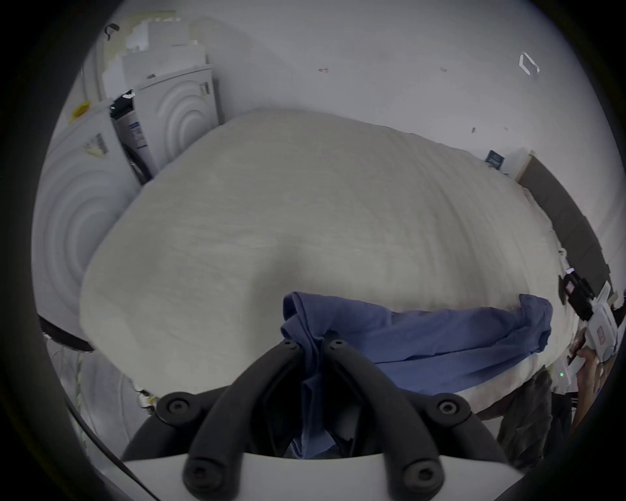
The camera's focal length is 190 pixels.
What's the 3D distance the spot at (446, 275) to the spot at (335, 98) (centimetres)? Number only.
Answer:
102.7
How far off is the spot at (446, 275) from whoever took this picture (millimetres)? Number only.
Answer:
289
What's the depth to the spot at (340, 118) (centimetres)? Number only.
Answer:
78.2
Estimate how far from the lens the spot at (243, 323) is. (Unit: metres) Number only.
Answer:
0.226
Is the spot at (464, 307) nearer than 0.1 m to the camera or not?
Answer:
nope
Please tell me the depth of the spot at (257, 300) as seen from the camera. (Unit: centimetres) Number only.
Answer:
24.9
